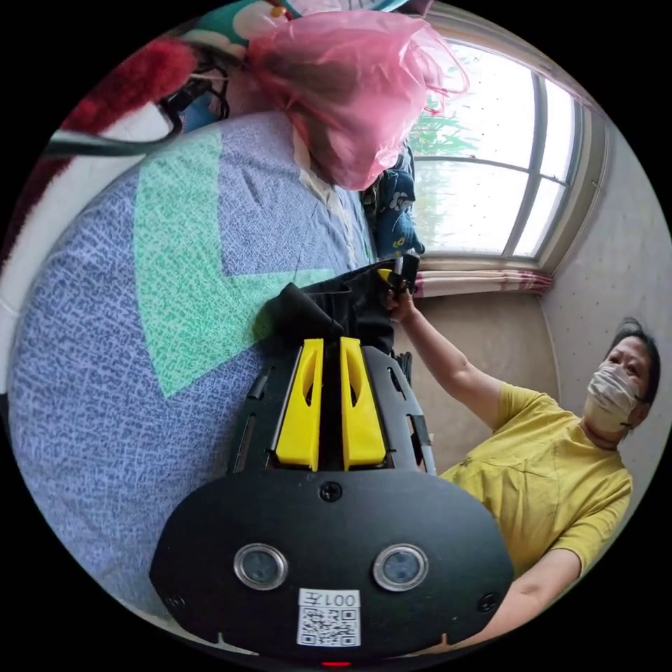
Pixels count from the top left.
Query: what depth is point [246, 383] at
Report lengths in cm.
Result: Point [246, 383] lies at roughly 21.6 cm from the camera.
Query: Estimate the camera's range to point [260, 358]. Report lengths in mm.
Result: Seen from the camera, point [260, 358] lies at a depth of 243 mm.
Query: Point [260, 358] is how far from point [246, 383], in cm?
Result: The straight-line distance between point [246, 383] and point [260, 358] is 3.9 cm.
